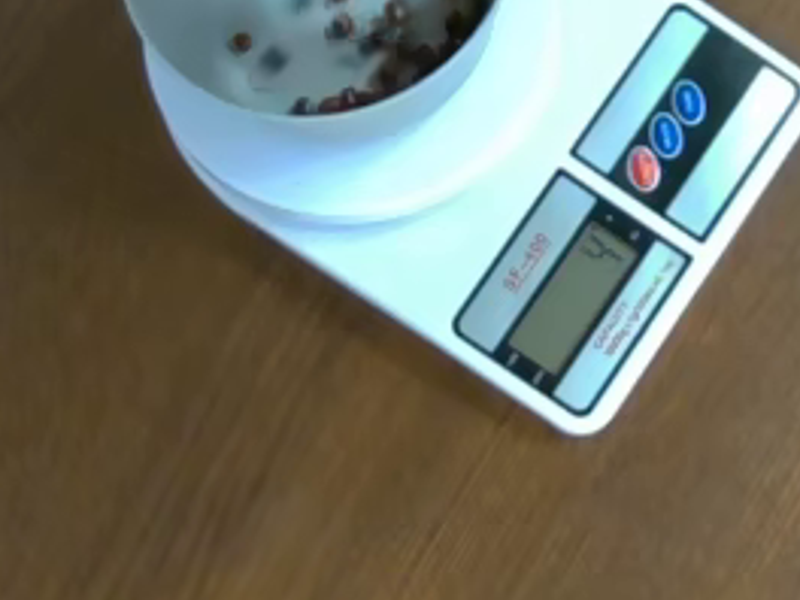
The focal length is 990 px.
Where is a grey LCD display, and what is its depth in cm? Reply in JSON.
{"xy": [598, 259], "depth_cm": 33.6}
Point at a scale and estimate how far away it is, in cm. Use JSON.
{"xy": [531, 222], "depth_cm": 33.6}
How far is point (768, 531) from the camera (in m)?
0.337
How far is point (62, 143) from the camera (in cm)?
37.3
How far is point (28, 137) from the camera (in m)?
0.375
